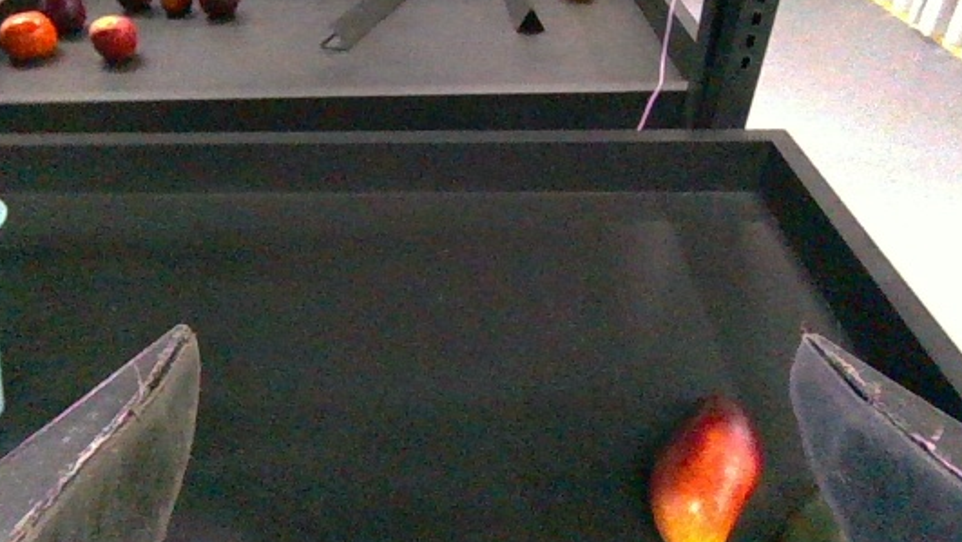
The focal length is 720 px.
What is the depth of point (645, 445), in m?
0.554
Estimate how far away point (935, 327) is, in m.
0.559
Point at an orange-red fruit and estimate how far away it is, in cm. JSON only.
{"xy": [707, 475], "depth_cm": 47.1}
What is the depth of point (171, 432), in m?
0.090
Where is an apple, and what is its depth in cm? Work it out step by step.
Pixel: (115, 33)
Edge pixels: (113, 15), (113, 64)
Span in pixels = 64 − 15 = 49 px
Actual span ≈ 8.2 cm
Depth = focal length × actual span ÷ span in pixels = 720 × 8.2 ÷ 49 = 120.5 cm
